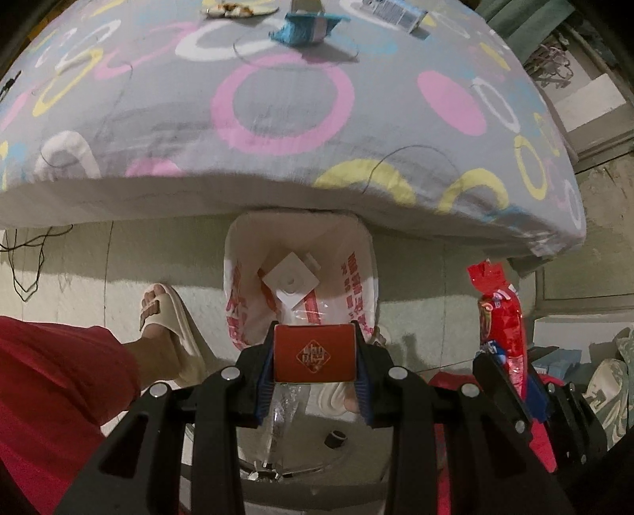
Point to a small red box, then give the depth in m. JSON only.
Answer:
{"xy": [314, 352], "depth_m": 0.092}

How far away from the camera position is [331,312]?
0.522 meters

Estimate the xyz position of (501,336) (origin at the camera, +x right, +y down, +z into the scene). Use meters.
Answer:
(0.092, 0.034, 0.089)

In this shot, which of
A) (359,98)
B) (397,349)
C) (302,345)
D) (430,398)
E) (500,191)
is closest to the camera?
(430,398)

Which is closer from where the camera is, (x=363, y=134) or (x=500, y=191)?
(x=363, y=134)

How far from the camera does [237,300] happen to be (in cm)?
35.2

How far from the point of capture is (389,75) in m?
0.163

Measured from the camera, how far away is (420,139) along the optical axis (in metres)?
0.163

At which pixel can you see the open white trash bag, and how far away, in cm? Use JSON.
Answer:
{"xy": [237, 300], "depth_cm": 35.2}

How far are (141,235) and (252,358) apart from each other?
59.6 cm

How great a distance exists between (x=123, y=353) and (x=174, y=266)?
1.003 feet

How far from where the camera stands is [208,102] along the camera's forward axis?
0.128 metres

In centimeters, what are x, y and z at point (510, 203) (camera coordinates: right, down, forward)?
(21.2, -6.7, 19.2)

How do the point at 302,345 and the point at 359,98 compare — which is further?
the point at 359,98

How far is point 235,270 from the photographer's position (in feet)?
1.158

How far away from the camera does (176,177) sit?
14.7 cm

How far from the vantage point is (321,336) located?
0.314 ft

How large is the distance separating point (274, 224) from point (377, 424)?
1.177 feet

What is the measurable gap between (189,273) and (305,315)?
29.2cm
